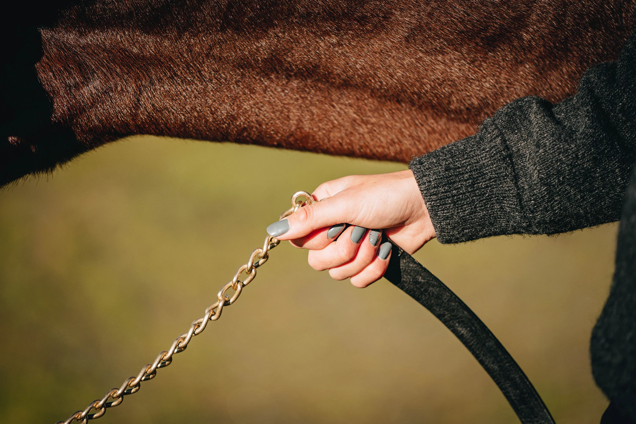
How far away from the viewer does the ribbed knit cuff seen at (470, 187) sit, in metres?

Roughly 0.340 m from the viewpoint.

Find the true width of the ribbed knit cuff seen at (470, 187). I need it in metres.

My estimate is 0.085 m.

